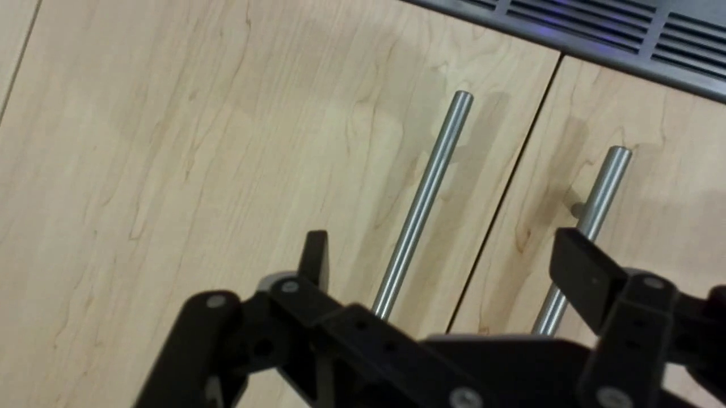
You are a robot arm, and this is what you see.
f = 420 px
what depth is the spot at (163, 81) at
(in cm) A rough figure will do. The camera is separated from the spot at (163, 81) by 31 cm.
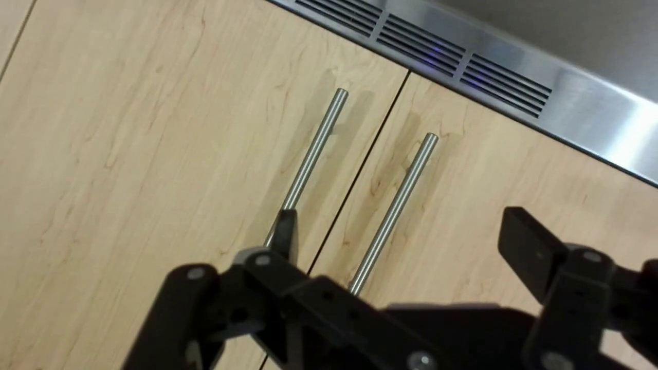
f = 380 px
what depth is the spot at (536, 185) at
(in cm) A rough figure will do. The camera is separated from the spot at (536, 185) by 36 cm.
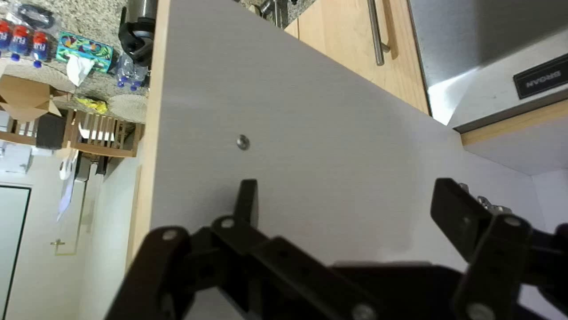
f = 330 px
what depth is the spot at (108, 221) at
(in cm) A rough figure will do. The camera is separated from the spot at (108, 221) by 373 cm.
